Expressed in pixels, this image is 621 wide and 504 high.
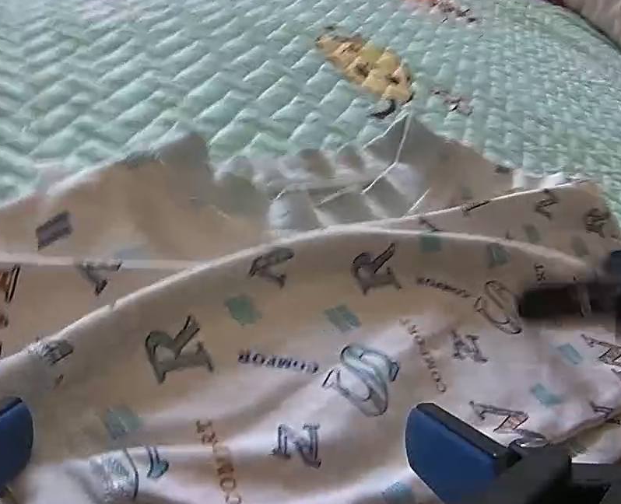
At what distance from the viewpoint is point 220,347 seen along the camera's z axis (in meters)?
0.177

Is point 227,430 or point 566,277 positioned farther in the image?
point 566,277

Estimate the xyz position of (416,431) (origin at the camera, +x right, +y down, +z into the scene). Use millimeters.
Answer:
(26, 42, 134)

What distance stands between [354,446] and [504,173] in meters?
0.226

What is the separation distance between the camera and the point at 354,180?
0.279m

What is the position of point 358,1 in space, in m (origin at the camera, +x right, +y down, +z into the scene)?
(0.053, -0.244, 0.538)

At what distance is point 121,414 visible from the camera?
5.84 inches

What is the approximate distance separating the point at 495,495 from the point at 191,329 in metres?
0.120

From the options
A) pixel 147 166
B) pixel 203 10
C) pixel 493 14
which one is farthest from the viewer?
pixel 493 14

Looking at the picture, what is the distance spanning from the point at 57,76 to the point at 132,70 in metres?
0.043

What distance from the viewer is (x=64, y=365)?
15.0 cm

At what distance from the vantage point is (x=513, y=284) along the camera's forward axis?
0.836ft

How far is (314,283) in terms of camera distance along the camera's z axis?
0.694 ft

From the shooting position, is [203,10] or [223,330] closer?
[223,330]

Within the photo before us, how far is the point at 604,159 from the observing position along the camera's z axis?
17.22 inches

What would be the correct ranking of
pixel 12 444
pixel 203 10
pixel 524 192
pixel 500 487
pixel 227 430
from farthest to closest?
pixel 203 10 → pixel 524 192 → pixel 227 430 → pixel 12 444 → pixel 500 487

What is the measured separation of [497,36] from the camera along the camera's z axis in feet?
2.033

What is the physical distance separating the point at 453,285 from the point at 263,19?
0.913ft

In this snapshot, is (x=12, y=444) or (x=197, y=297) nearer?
(x=12, y=444)

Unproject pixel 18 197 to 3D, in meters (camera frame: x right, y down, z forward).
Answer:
(-0.105, -0.020, 0.193)

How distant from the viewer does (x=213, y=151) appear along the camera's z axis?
10.53 inches

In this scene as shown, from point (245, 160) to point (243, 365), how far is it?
117 mm

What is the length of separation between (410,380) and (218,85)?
0.667 feet
